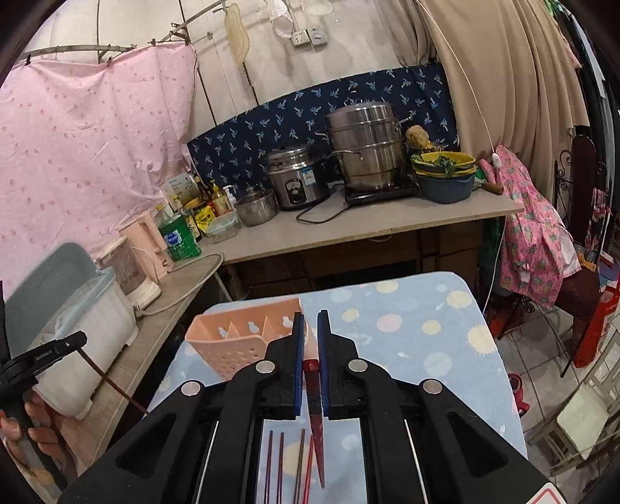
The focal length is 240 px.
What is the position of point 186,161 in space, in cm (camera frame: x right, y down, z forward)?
(-73.3, -58.0, 119.0)

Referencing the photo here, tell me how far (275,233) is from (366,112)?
1.784 feet

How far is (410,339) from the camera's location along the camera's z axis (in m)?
0.378

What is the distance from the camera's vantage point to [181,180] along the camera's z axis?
3.780 feet

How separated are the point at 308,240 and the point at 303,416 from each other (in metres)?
0.534

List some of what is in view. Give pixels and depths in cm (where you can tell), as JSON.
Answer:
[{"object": "blue spotted cloth", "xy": [419, 341], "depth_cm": 36.7}, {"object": "back counter", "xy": [349, 229], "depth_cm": 73.8}, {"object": "bright red chopstick", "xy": [309, 469]}]

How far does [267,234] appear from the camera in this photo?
2.914 ft

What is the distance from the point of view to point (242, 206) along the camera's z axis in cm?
96.8

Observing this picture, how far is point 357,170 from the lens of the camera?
81.6cm

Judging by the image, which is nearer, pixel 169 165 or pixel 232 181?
pixel 169 165

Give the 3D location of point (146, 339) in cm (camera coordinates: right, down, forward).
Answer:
(-42.1, 20.0, 48.5)

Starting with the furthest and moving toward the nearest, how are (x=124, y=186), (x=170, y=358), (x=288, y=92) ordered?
(x=288, y=92)
(x=124, y=186)
(x=170, y=358)

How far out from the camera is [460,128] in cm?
81.8

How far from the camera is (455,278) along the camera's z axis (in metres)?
0.462

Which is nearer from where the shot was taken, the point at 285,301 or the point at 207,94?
the point at 285,301

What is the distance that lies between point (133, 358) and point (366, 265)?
802 mm

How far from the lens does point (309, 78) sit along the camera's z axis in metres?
1.004

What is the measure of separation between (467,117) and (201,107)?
1438 mm
